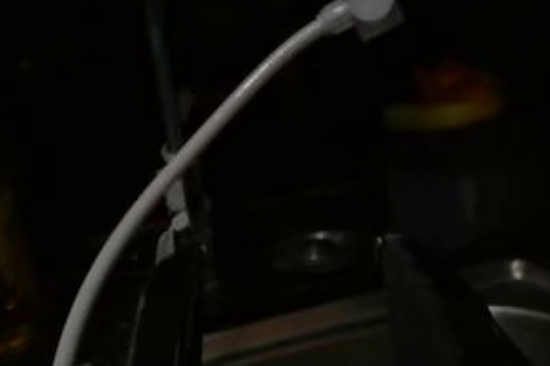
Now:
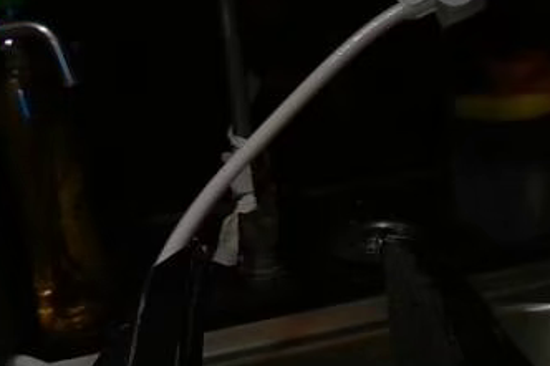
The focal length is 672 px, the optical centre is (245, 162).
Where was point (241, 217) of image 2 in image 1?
[175, 234]
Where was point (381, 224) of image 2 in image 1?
[319, 234]
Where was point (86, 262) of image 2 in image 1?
[21, 286]
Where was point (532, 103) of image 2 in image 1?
[458, 112]
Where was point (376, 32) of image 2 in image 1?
[297, 47]
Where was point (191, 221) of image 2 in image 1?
[118, 240]
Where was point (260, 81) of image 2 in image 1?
[193, 99]
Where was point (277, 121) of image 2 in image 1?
[202, 138]
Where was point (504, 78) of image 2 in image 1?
[431, 89]
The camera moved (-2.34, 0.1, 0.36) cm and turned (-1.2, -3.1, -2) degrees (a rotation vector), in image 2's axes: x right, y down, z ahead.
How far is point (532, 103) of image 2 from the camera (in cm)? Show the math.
In image 1: (458, 112)
Lens distortion: small
Corrected for the turn = (458, 112) rotated by (1.2, 3.1, 2) degrees = (501, 105)
Shift in x = 501 - 532 = -31 px
Pixels from centre = 501 - 245 = 256 px
Depth = (focal length * move right - pixels from centre * move ahead) / shift = (672 * (-2.34) - 256 * 0.36) / (-31) = (-1572.48 - 92.16) / (-31) = -1664.64 / (-31) = 53.7 cm
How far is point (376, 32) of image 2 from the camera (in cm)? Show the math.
In image 1: (297, 47)
Lens distortion: small
Corrected for the turn = (297, 47) rotated by (1.2, 3.1, 2) degrees = (338, 34)
Shift in x = 338 - 376 = -38 px
Pixels from centre = 338 - 245 = 93 px
Depth = (focal length * move right - pixels from centre * move ahead) / shift = (672 * (-2.34) - 93 * 0.36) / (-38) = (-1572.48 - 33.48) / (-38) = -1605.96 / (-38) = 42.3 cm
